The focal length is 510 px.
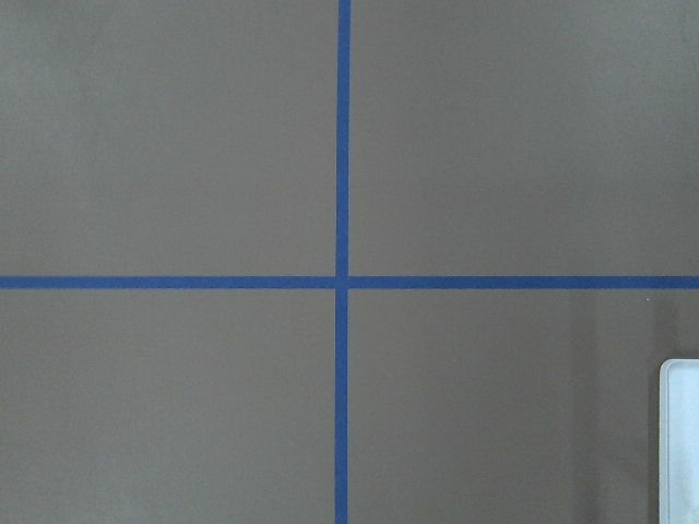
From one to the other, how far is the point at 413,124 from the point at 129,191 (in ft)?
0.780

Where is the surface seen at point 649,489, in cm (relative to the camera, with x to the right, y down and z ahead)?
(23.5, 17.7, 39.7)

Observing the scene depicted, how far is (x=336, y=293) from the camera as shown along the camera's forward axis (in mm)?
408

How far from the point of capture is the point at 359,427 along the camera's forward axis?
1.321ft

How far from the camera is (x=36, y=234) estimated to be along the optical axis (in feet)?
1.354

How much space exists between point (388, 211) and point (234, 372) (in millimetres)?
179

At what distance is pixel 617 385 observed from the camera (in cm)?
40.2

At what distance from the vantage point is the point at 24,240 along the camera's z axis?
1.354 feet

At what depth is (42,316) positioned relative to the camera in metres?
0.410

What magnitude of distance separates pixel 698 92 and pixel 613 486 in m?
0.325

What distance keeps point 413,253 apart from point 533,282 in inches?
3.88

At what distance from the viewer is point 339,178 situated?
1.354ft

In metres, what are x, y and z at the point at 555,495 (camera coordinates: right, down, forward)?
(0.161, 0.181, 0.398)

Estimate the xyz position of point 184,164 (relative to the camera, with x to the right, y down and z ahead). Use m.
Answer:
(-0.135, -0.082, 0.415)

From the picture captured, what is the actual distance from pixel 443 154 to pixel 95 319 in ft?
1.022

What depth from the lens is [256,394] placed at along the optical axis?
0.405 metres

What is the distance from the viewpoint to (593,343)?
404 mm

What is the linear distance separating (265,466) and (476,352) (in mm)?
190
